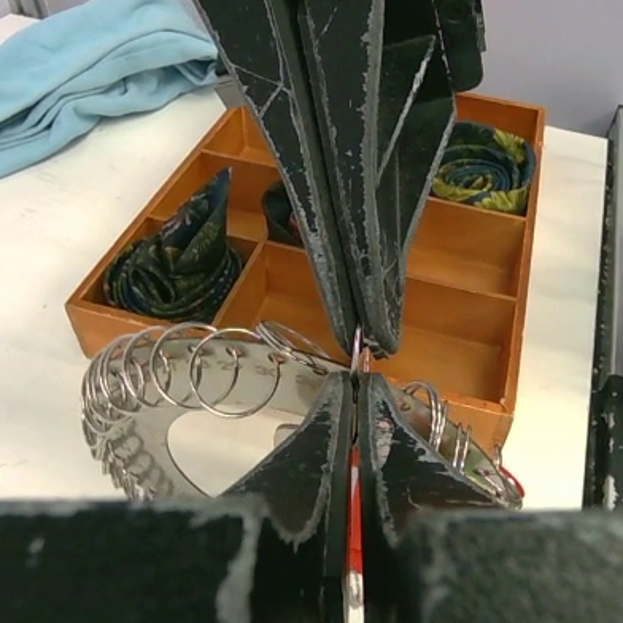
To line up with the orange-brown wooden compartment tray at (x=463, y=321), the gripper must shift right.
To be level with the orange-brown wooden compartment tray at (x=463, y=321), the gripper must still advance 16.8 centimetres.
